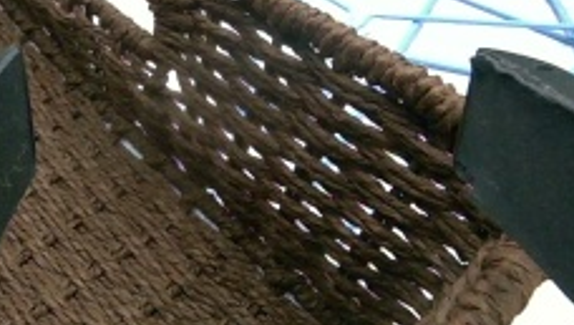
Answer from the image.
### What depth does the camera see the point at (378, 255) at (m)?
0.177 m.

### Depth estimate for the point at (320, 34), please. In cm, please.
15.4 cm.

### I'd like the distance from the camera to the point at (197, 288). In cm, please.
21.7 cm.

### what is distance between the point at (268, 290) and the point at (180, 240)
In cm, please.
4.2 cm.

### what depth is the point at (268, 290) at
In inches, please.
8.8 in.

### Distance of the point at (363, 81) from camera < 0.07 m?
No.

